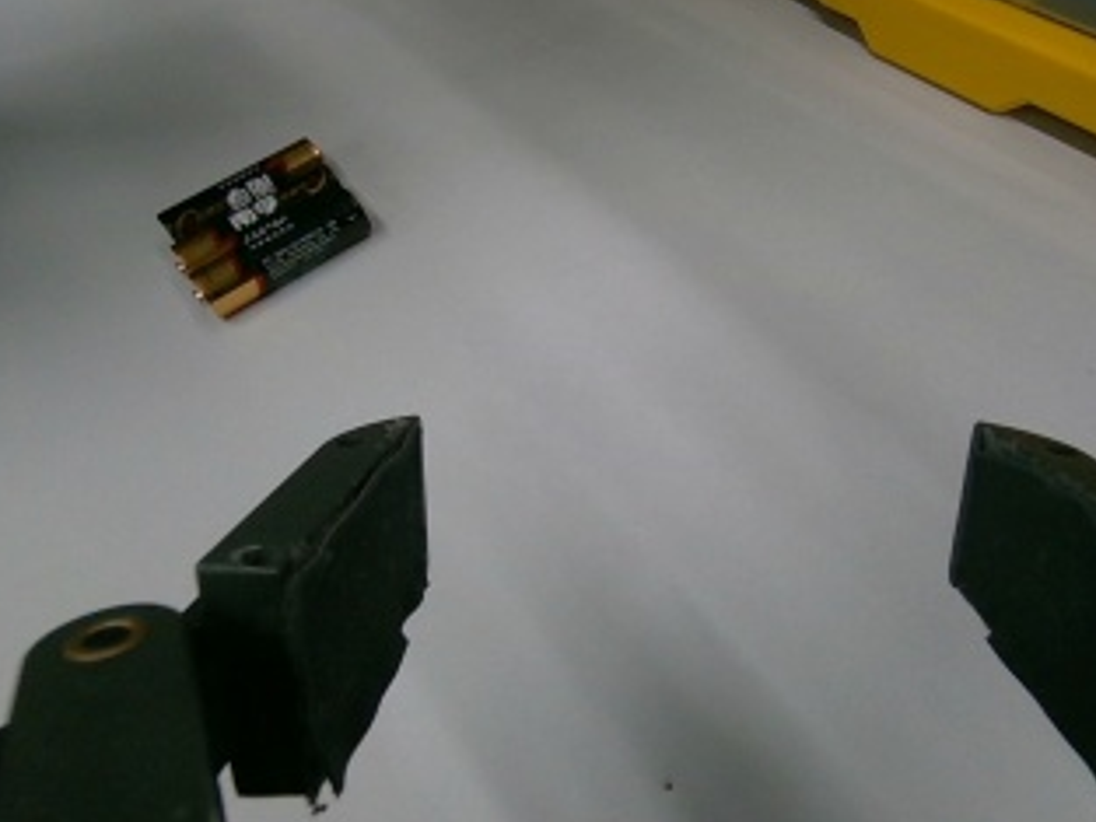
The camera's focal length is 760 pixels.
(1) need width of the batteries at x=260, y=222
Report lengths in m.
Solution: Around 0.050 metres
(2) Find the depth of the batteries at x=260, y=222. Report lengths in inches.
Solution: Around 8.5 inches
